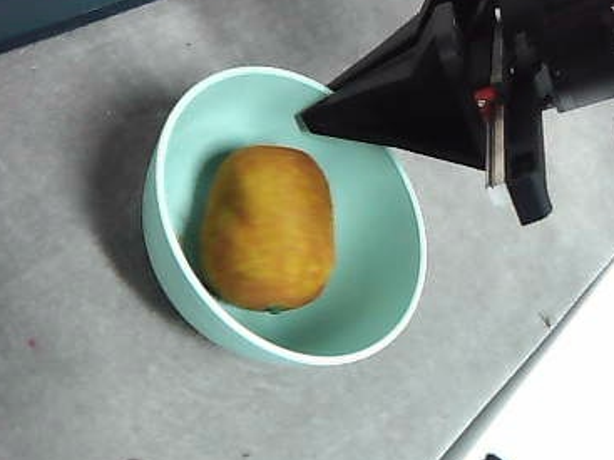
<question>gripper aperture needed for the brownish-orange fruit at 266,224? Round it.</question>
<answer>~5 cm</answer>
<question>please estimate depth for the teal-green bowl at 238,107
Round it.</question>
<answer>~32 cm</answer>
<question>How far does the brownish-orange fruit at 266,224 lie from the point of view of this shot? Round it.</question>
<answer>~29 cm</answer>
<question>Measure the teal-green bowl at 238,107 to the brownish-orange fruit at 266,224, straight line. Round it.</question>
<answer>~6 cm</answer>
